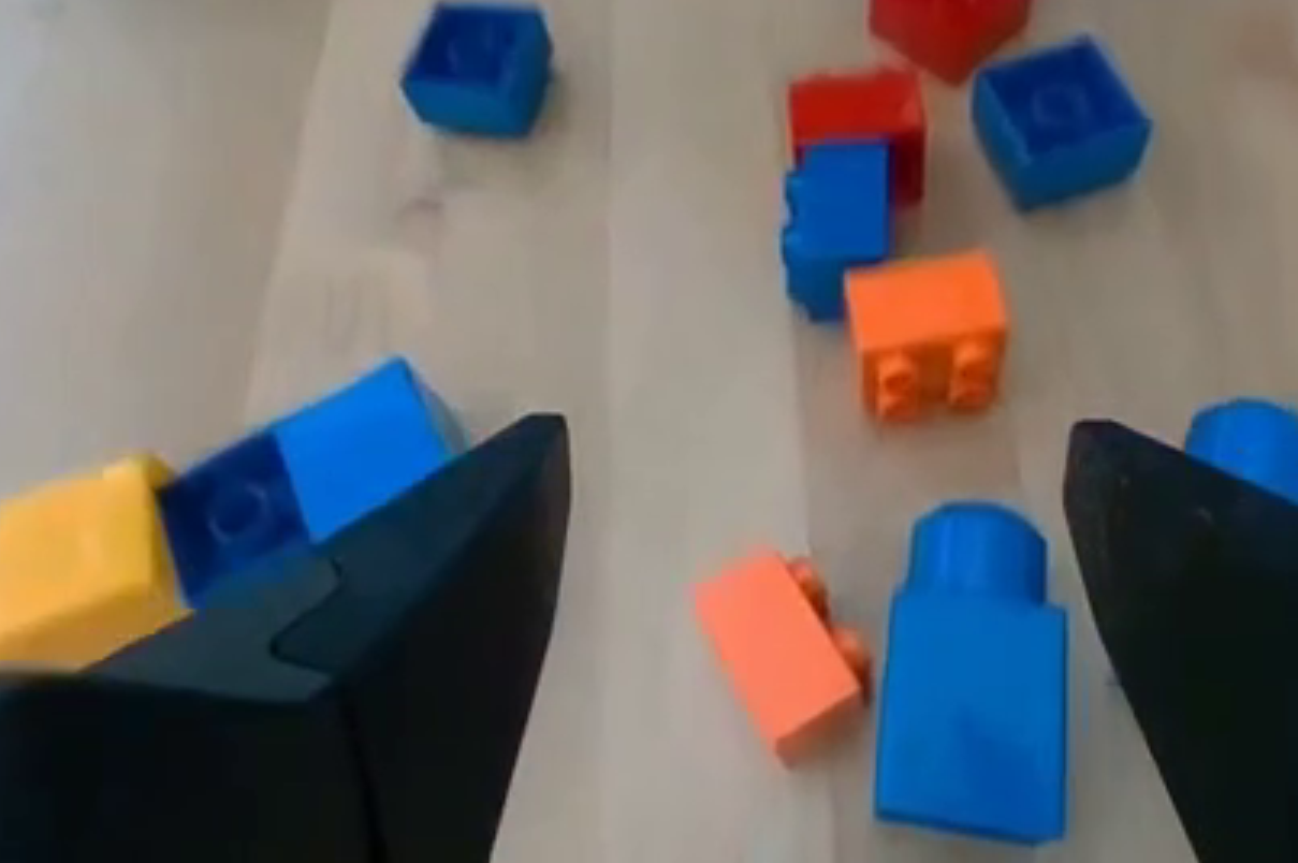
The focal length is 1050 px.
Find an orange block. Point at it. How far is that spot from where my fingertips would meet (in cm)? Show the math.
Where the fingertips would meet: pixel (826, 480), depth ≈ 11.0 cm
Orange block: pixel (932, 336), depth ≈ 21.6 cm
Forward = object depth - fingertip depth = 21.6 - 11.0 = 10.6 cm
Right of the fingertips ≈ 3.2 cm
Down from the fingertips ≈ -1.1 cm
Distance = sqrt(forward^2 + right^2 + down^2) = sqrt(10.6^2 + 3.2^2 + (-1.1)^2) = 11.1 cm
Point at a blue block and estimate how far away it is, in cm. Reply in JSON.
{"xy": [971, 671], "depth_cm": 18.3}
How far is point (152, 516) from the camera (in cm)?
22.0
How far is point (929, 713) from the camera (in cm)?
18.0
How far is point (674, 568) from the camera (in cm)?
23.1
